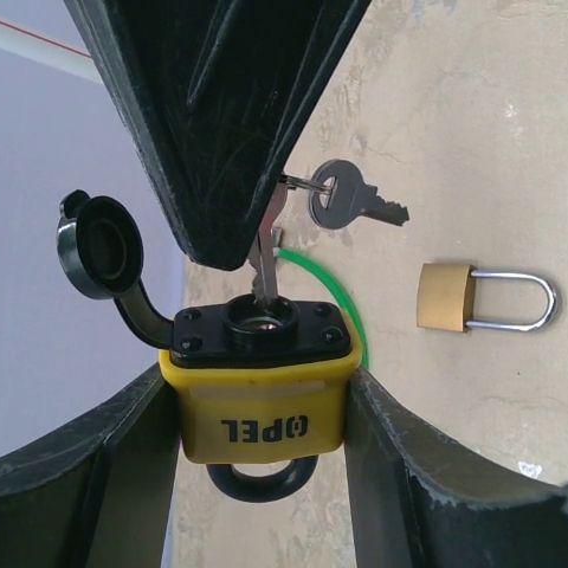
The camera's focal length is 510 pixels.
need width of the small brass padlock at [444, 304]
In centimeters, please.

5 cm

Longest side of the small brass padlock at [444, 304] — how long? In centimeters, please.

11 cm

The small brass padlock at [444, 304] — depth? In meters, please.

0.42 m

